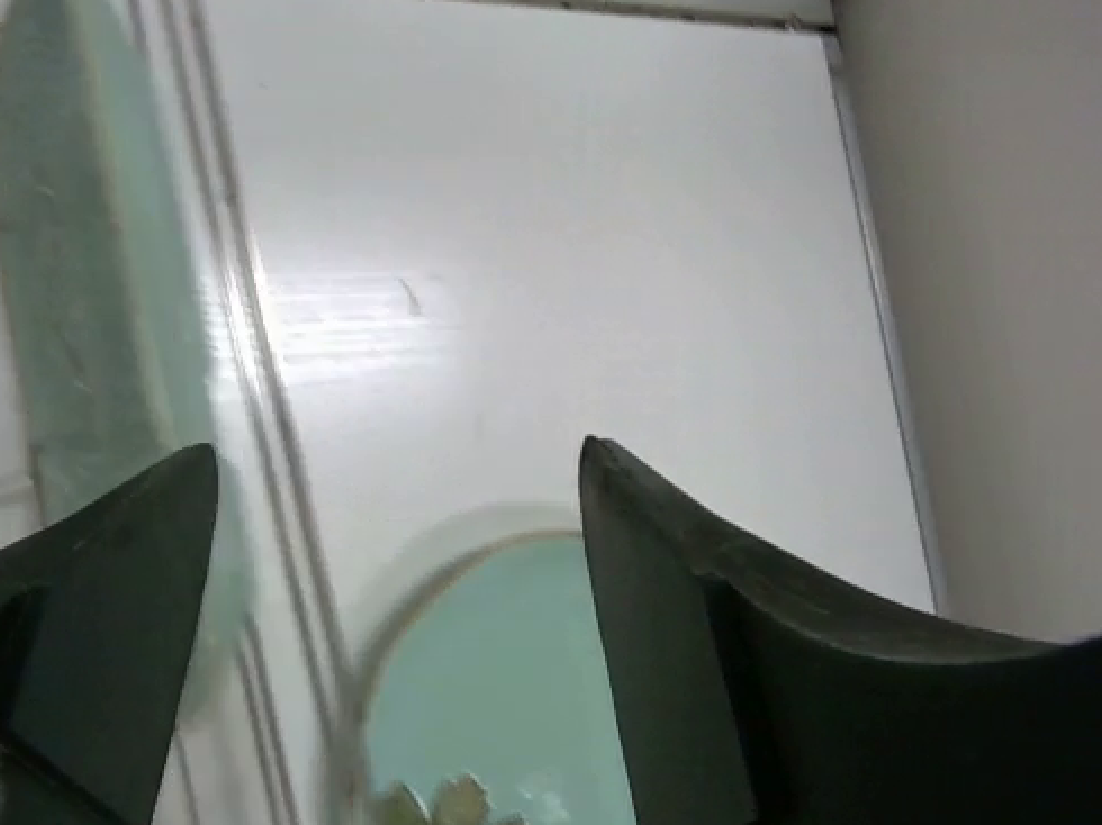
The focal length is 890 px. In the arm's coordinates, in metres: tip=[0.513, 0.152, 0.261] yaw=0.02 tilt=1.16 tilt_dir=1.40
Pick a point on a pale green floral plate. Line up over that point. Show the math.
Pale green floral plate: at (525, 702)
Going straight down, the gripper lands at: (193, 530)
Error right in the image ≈ 0.148 m
Error up in the image ≈ -0.073 m
Image right, in the arm's axes = (cos(yaw), sin(yaw)) = (cos(0.02), sin(0.02)) = (1.000, 0.020)
Image up, in the arm's axes = (-sin(yaw), cos(yaw)) = (-0.020, 1.000)
Move = error right × image right + error up × image up = 0.148 × (1.000, 0.020) + (-0.073) × (-0.020, 1.000) = (0.149, -0.070) m
New position = tip + move = (0.513, 0.152) + (0.149, -0.070) = (0.662, 0.082) m
Length of the move = √(0.149² + (-0.070)²) = 0.165 m
Lined up already (within 0.02 m)? 0.165 ≥ 0.02, so no
